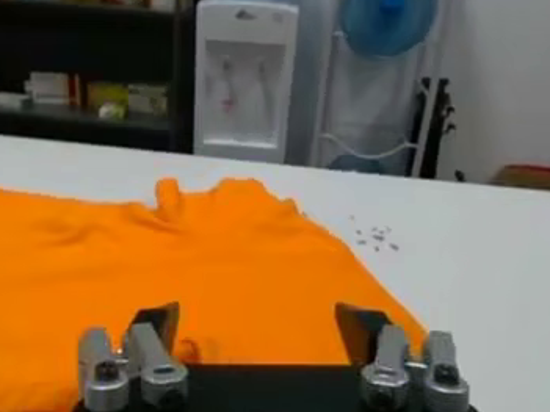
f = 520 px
Input: Please tell me the depth of the surface at (182, 223) as seen from the camera. [centimeters] Round it. Answer in JSON.
Output: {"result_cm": 47}
Input: Please tell me the depth of the surface at (359, 143) as seen from the camera. [centimeters] Round it. Answer in JSON.
Output: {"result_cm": 196}
Input: Please tell me the depth of the surface at (232, 321) as seen from the camera. [centimeters] Round it. Answer in JSON.
Output: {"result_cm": 36}
Input: Please tell me the depth of the surface at (182, 224) as seen from the camera. [centimeters] Round it. Answer in JSON.
Output: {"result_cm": 47}
